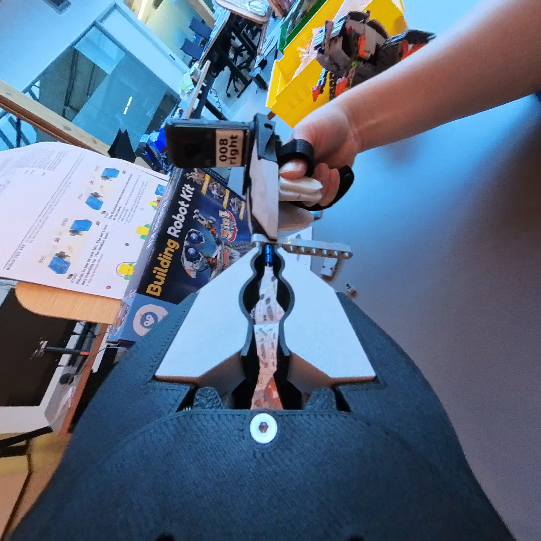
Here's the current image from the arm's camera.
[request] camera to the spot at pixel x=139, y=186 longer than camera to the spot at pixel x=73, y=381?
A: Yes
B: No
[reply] B
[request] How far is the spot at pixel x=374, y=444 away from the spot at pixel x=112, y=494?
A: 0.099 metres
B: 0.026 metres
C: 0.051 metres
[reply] C
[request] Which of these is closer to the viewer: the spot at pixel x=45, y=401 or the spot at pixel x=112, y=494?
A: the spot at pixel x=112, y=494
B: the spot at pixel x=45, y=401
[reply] A
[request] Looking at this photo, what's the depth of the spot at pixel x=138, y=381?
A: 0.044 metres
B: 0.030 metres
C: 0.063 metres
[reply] C
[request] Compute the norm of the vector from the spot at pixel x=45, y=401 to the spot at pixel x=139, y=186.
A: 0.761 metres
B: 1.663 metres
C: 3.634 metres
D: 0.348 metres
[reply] C
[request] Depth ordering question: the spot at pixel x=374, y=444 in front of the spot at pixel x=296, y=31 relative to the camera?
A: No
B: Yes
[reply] B
